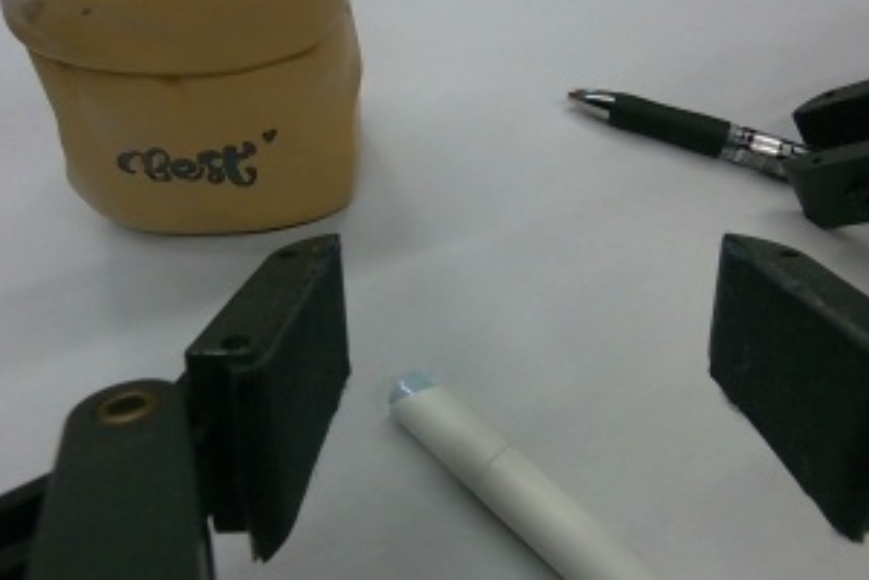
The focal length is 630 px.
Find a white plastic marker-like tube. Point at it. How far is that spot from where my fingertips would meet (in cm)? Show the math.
Where the fingertips would meet: pixel (535, 270), depth ~ 11.2 cm
White plastic marker-like tube: pixel (512, 486), depth ~ 13.0 cm
Ahead = object depth - fingertip depth = 13.0 - 11.2 = 1.8 cm
Right of the fingertips ~ -0.3 cm
Down from the fingertips ~ 4.6 cm
Total distance = sqrt(ahead**2 + right**2 + down**2) = sqrt(1.8**2 + (-0.3)**2 + 4.6**2) = 4.9 cm
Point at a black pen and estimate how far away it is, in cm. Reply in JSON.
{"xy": [702, 134], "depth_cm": 20.8}
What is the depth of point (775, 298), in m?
0.083
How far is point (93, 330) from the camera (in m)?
0.162
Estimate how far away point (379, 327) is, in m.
0.168
